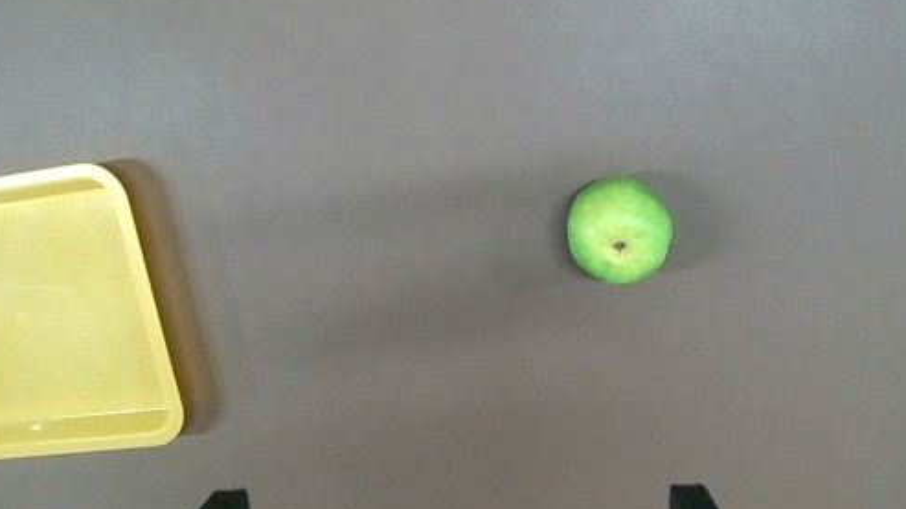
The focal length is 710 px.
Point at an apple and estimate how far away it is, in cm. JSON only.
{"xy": [620, 225], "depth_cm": 50.3}
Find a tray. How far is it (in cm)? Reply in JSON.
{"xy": [39, 339], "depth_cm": 67.2}
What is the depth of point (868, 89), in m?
0.518
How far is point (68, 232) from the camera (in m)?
0.642
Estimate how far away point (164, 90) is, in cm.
60.1
